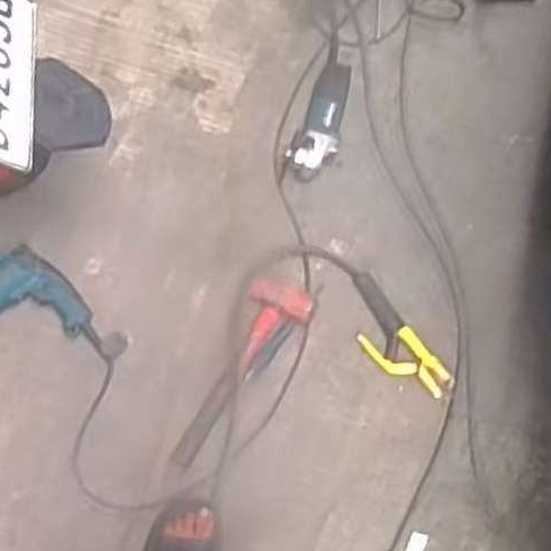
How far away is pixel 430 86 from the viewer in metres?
1.668

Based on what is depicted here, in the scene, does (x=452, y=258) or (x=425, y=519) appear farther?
(x=452, y=258)

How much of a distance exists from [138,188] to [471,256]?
0.620m

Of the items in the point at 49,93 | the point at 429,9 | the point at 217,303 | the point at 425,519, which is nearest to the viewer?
the point at 49,93

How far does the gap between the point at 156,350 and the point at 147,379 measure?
5.6 centimetres

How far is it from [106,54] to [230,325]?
623mm

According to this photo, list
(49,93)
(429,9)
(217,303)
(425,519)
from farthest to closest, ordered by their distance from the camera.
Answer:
(429,9), (217,303), (425,519), (49,93)

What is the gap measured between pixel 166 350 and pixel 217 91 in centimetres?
53.5

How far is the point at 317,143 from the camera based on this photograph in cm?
153.9

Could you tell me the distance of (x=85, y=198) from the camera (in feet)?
5.064

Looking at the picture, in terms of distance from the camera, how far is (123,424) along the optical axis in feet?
4.649

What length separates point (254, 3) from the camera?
174.8 centimetres

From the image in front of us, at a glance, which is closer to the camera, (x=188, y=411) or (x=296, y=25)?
(x=188, y=411)

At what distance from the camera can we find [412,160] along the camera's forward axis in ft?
5.277

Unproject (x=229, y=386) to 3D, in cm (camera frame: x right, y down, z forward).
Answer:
(-7.9, 19.0, 142.4)

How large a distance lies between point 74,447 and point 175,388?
0.200 m

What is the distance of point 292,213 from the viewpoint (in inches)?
61.21

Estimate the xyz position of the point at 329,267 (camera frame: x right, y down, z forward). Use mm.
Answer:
(97, -13, 1515)

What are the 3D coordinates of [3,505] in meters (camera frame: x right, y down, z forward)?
(-0.453, 0.382, 1.353)

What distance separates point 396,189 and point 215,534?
709mm

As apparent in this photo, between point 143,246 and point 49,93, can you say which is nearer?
point 49,93

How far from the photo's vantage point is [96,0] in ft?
5.692

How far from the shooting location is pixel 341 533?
1339mm
